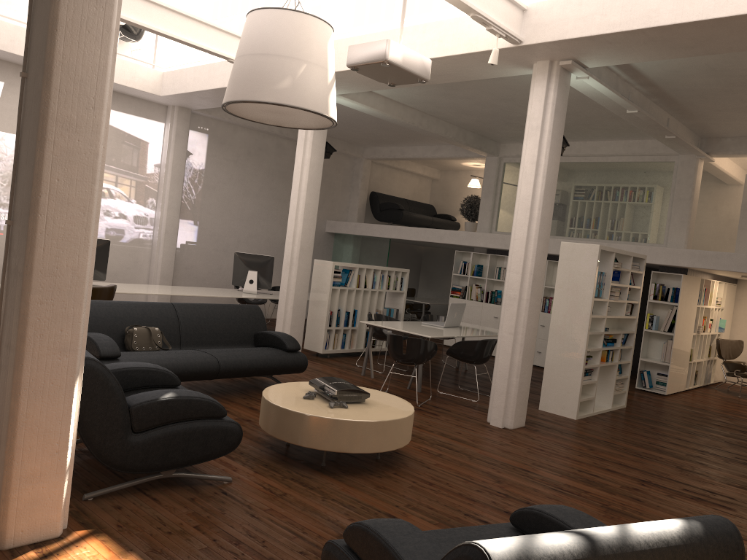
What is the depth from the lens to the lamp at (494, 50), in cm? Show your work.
Edge pixels: (498, 36), (489, 64)
Actual size across the view ≈ 35.7 cm
Apparent size = √((498 - 489)² + (64 - 36)²) = 29 px
Focal length ≈ 650 px
Distance from the camera = focal length · actual size / apparent size = 650 · 35.7 / 29 = 800.2 cm
